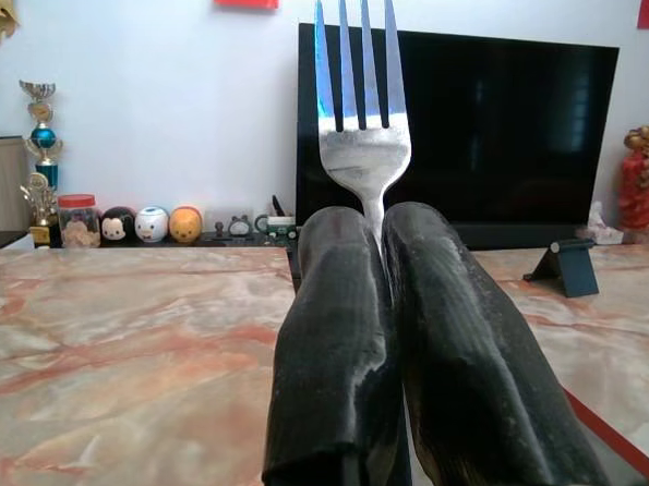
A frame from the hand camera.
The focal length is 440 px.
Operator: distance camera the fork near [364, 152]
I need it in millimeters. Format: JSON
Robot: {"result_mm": 113}
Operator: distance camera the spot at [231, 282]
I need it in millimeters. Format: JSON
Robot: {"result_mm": 655}
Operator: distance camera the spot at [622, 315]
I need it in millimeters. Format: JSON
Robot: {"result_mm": 572}
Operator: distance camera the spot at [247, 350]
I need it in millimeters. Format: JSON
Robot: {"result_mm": 463}
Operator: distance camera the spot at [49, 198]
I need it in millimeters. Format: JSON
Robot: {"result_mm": 1308}
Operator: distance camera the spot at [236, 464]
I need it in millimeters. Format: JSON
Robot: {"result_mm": 308}
